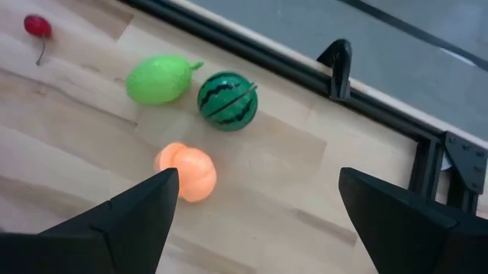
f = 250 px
> As seen in the frame, should the striped watermelon ball at (x=227, y=96) be carried up or down to reach the cherry at (x=36, y=23)?
up
> one word, left or right: which side of the cherry at (x=36, y=23) is the light green fruit at (x=158, y=81) on in the picture?
right
> From the striped watermelon ball at (x=227, y=96) to the light green fruit at (x=158, y=81): what is the 3D move in camera-relative left/right, up/down and forward/back? (in cm) Positive means left and down and forward.
6.9, -1.7, 1.2
